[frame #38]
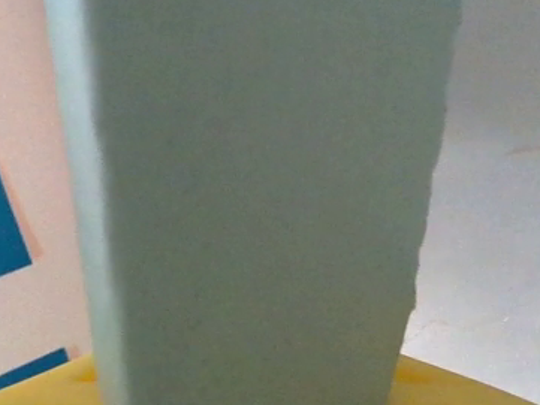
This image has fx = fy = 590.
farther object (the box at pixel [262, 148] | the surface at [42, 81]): The surface at [42, 81]
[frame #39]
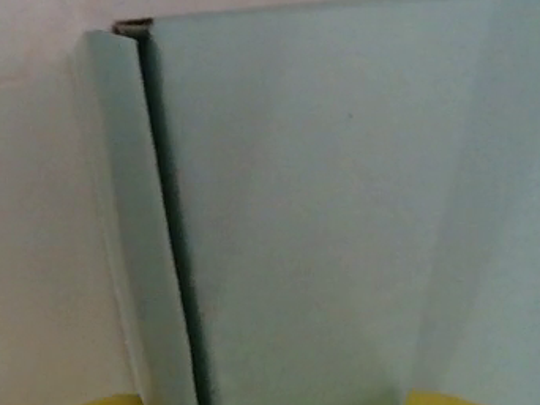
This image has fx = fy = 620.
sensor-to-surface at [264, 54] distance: 0.114 m
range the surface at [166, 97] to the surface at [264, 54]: 0.021 m
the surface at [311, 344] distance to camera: 0.121 m
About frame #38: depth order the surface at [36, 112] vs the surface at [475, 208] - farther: The surface at [36, 112]
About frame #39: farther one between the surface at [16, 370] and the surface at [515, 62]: The surface at [515, 62]
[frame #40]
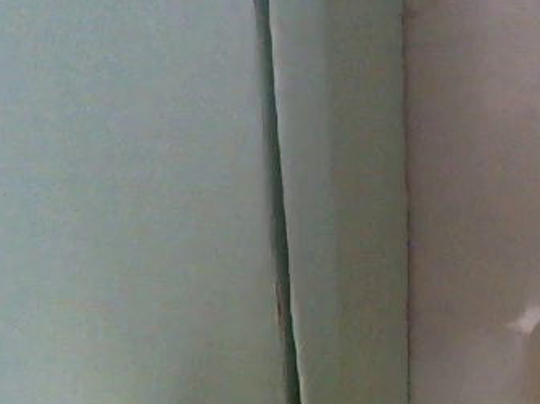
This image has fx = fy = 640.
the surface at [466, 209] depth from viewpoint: 0.094 m
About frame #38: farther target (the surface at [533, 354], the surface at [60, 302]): The surface at [60, 302]
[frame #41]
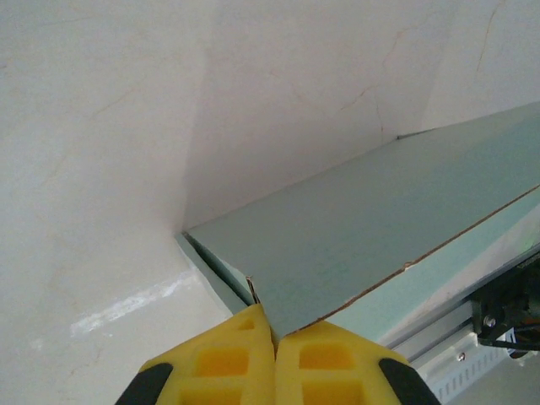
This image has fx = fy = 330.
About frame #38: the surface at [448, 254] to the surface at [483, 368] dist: 0.045 m
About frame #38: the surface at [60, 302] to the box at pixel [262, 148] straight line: 0.791 m
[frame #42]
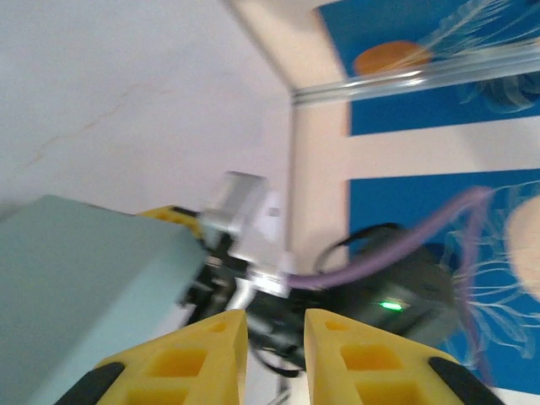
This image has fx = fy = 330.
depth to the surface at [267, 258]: 0.174 m
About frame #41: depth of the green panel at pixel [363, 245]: 0.110 m
